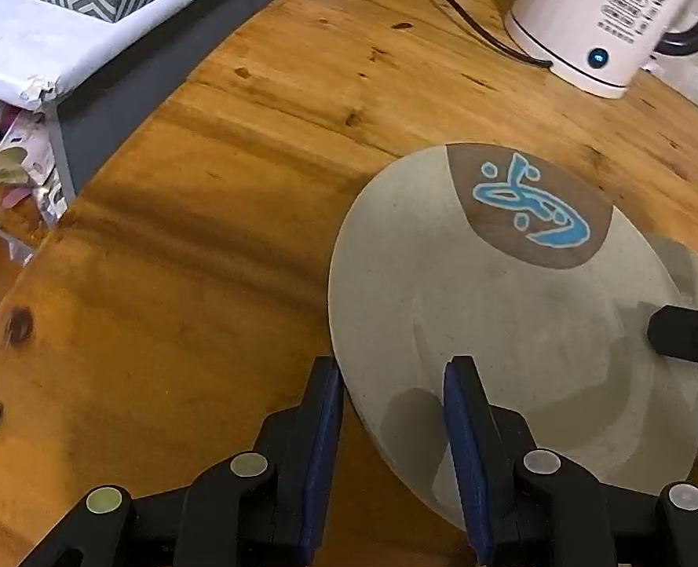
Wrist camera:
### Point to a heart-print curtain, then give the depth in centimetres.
I don't see a heart-print curtain.

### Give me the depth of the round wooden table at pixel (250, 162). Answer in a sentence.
From the lens, the round wooden table at pixel (250, 162) is about 22.8 cm away.

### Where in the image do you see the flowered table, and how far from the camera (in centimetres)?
I can't spot any flowered table.

